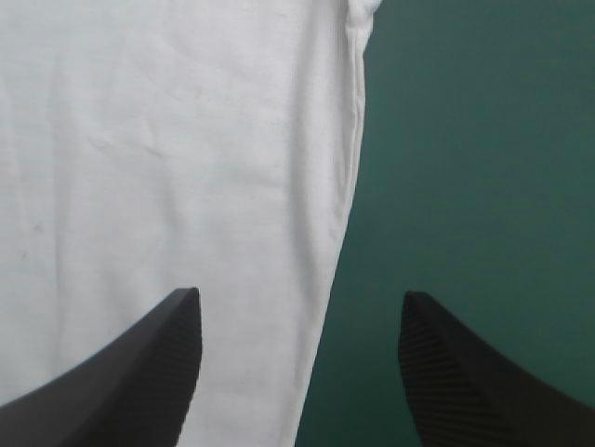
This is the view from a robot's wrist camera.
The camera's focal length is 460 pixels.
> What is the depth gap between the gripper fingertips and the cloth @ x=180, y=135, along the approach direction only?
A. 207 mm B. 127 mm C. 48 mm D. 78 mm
B.
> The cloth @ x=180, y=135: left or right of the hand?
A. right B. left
B.
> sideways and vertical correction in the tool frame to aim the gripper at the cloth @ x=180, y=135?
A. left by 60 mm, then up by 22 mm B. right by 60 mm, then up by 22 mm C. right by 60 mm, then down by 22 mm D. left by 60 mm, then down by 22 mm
A.
